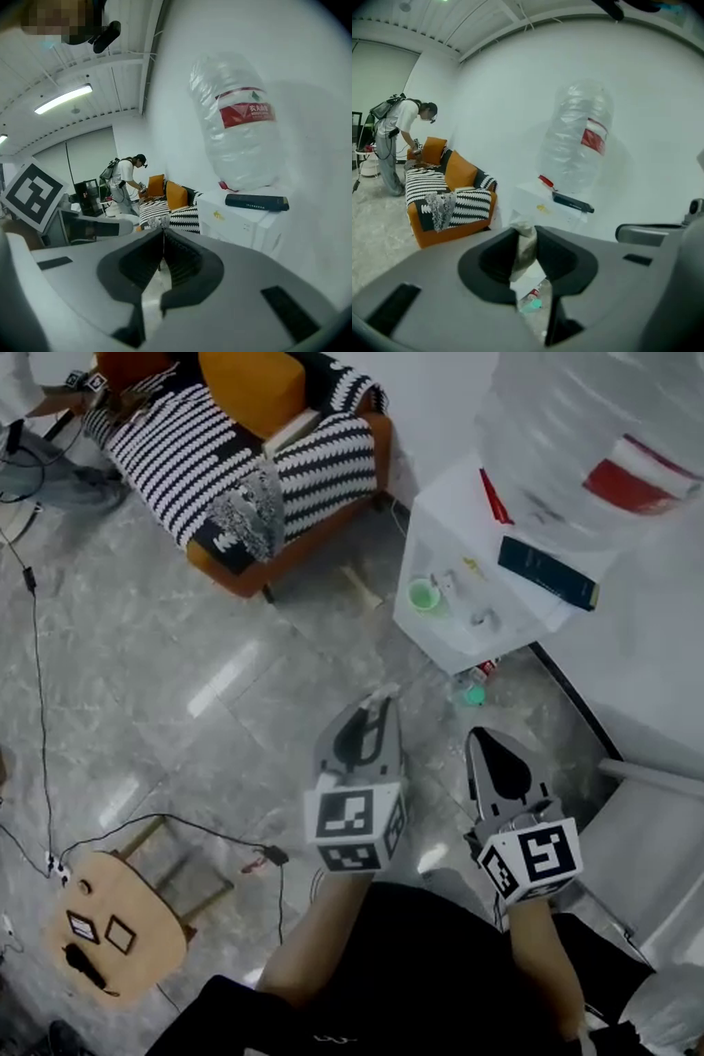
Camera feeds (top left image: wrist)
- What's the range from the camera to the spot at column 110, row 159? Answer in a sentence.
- In camera coordinates, the spot at column 110, row 159 has a depth of 271.8 centimeters.
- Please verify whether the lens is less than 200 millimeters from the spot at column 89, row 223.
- Yes.
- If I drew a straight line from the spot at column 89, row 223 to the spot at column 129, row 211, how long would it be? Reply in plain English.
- Straight-line distance, the spot at column 89, row 223 to the spot at column 129, row 211: 181.7 centimeters.
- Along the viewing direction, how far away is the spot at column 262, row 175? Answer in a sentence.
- From the lens, the spot at column 262, row 175 is about 24.8 centimeters away.
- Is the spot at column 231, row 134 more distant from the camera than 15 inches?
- No.
